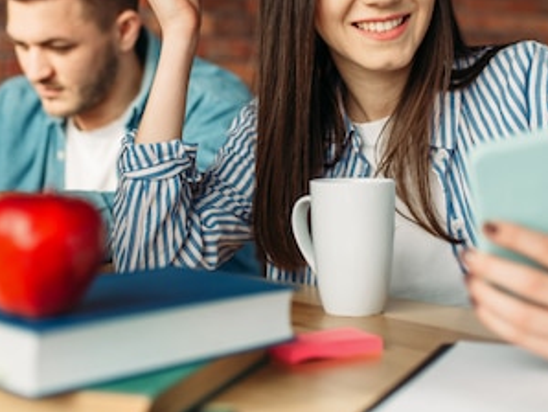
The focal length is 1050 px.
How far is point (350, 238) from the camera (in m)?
1.030
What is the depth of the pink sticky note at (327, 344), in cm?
85.0
